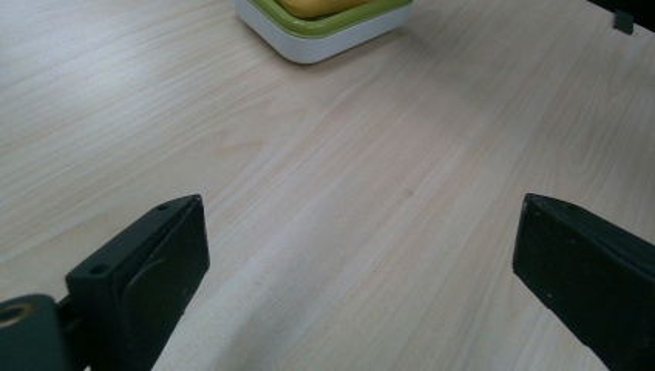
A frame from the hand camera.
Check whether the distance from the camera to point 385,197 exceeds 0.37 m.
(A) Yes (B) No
(B) No
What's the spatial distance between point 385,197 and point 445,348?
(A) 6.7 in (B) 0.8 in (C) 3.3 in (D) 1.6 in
(C) 3.3 in
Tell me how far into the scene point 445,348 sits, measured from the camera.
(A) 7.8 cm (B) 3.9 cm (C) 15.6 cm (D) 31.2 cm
(C) 15.6 cm
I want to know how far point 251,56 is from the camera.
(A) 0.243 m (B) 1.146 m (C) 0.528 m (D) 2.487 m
(A) 0.243 m
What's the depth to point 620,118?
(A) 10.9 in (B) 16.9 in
(A) 10.9 in
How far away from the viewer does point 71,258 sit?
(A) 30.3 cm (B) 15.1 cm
(B) 15.1 cm
